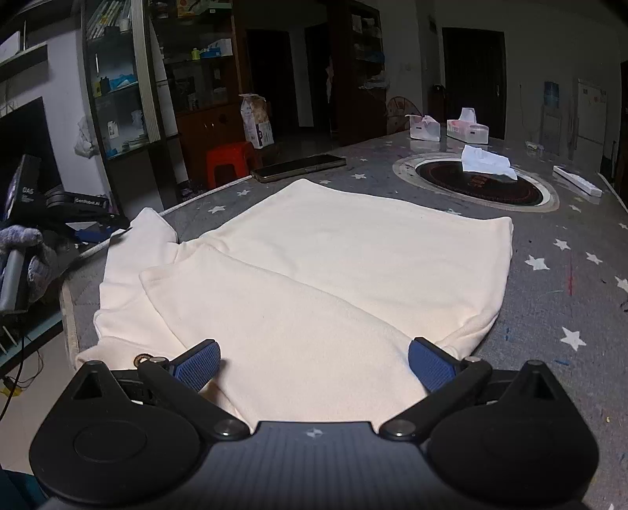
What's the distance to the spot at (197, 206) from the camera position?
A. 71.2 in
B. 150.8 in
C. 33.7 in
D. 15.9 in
D
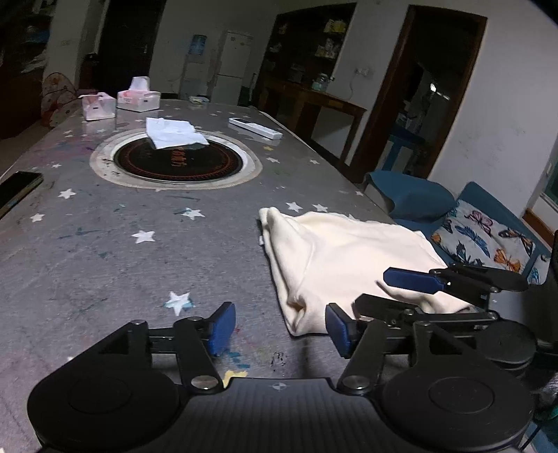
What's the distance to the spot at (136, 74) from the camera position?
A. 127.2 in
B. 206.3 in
A
